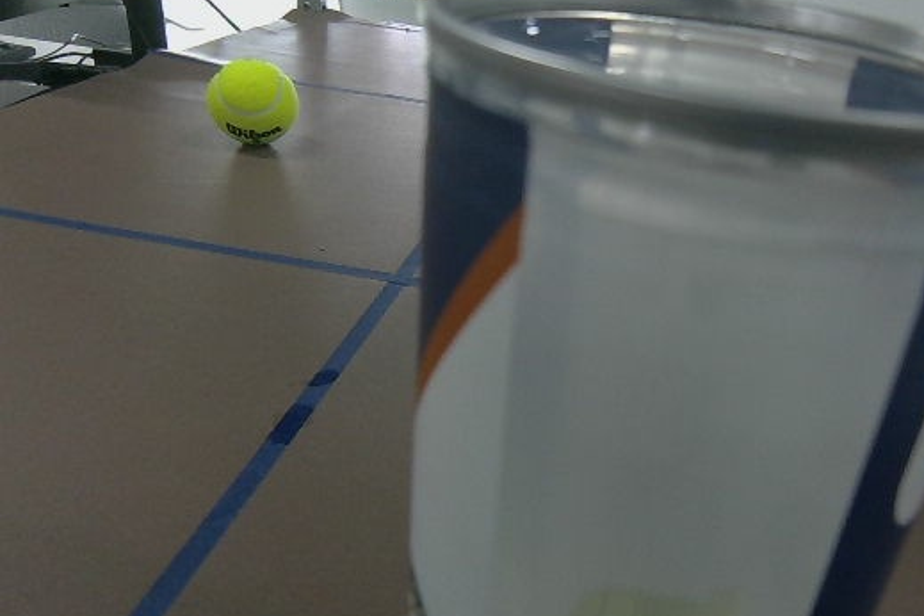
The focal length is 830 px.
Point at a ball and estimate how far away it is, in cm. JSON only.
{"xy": [251, 97], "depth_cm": 64.4}
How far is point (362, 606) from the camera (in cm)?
28.3
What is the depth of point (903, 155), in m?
0.114
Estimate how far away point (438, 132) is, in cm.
11.3
